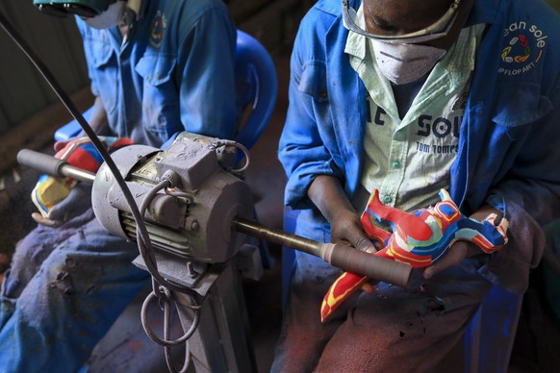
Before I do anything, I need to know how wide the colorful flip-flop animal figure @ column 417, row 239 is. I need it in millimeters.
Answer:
around 151 millimeters
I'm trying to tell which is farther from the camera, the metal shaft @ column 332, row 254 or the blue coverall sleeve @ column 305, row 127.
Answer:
the blue coverall sleeve
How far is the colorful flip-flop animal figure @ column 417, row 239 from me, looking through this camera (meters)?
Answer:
around 1.255 meters
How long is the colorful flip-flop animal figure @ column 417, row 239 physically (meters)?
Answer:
around 0.330 meters
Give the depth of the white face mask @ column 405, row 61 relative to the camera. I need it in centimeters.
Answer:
around 130.1 centimeters
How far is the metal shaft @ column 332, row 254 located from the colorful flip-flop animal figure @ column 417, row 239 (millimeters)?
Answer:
around 185 millimeters
